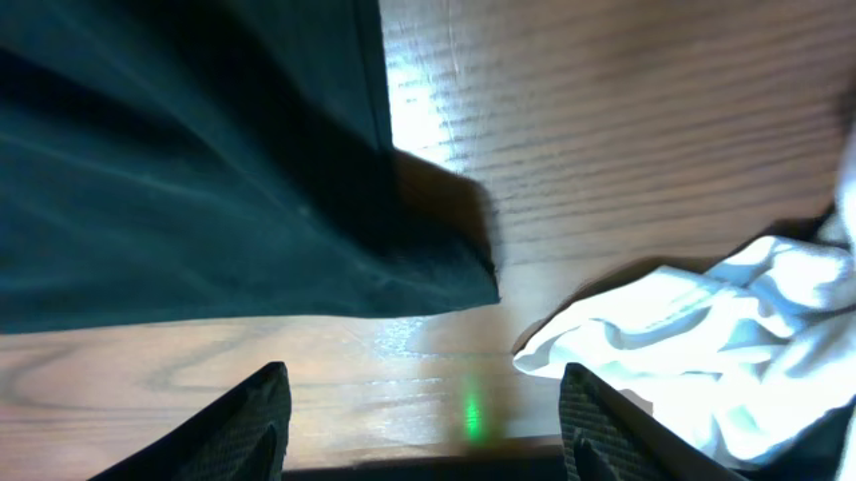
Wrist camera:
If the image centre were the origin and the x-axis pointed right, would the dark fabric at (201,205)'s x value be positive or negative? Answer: negative
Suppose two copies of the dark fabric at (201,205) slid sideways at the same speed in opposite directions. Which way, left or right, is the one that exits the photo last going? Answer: right
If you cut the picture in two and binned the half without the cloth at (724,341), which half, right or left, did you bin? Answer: left
